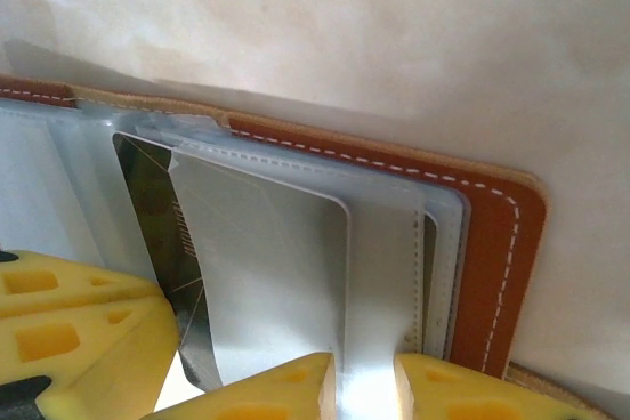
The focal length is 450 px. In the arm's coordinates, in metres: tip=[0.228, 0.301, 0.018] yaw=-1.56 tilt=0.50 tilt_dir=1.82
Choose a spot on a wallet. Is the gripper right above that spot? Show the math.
Wallet: pixel (292, 241)
Spot straight below the gripper: (368, 373)
Error right in the picture: about -0.016 m
Error up in the picture: about 0.030 m
Picture right, in the arm's axes = (cos(yaw), sin(yaw)) = (cos(-1.56), sin(-1.56)) = (0.011, -1.000)
Picture up, in the arm's axes = (-sin(yaw), cos(yaw)) = (1.000, 0.011)
Move = error right * picture right + error up * picture up = -0.016 * (0.011, -1.000) + 0.030 * (1.000, 0.011) = (0.030, 0.016) m
Target = tip + move = (0.228, 0.301) + (0.030, 0.016) = (0.258, 0.317) m
Distance to move = sqrt(0.030^2 + 0.016^2) = 0.034 m
Lined up (within 0.02 m)? 0.034 >= 0.02, so no
